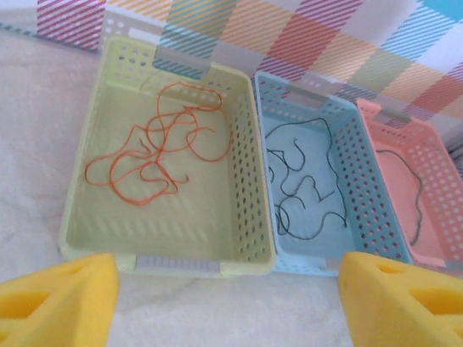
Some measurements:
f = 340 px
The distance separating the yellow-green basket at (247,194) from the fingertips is 332 millimeters.
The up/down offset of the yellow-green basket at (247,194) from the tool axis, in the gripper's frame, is 170 millimeters down.
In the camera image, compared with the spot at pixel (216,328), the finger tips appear higher.
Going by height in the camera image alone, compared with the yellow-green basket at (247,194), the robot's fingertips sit lower.
